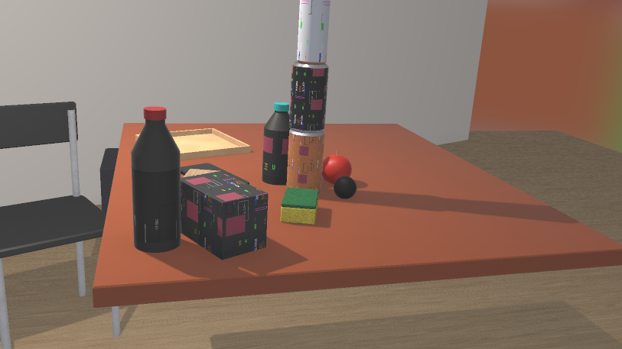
1. How far would I have to move to get from the surface at x=371, y=198 to the surface at x=223, y=166 in a straight line?
34.1 cm
2. Between the bottle near x=156, y=185 and the sponge near x=299, y=205, what's the distance?
24.6 cm
3. So how far away from us is the can near x=308, y=97 in this picture?
100.7 cm
4. I want the one farther from the camera, the sponge near x=299, y=205 or the surface at x=371, y=198.
the surface at x=371, y=198
